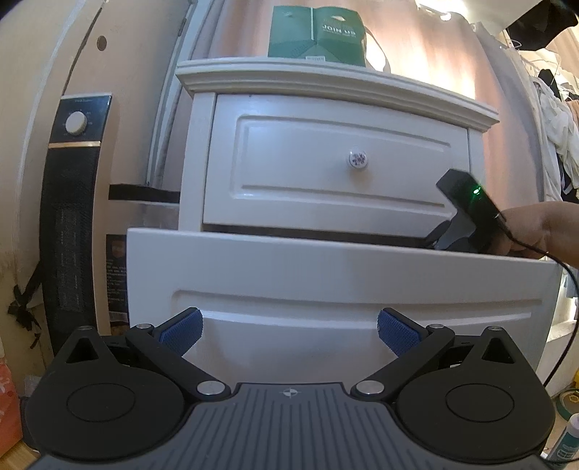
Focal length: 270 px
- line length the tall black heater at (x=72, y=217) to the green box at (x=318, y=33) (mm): 505
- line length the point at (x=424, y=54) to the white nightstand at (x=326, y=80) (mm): 828
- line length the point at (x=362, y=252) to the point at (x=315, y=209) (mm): 193
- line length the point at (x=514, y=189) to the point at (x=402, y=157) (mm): 784
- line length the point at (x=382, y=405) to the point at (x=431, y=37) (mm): 1376
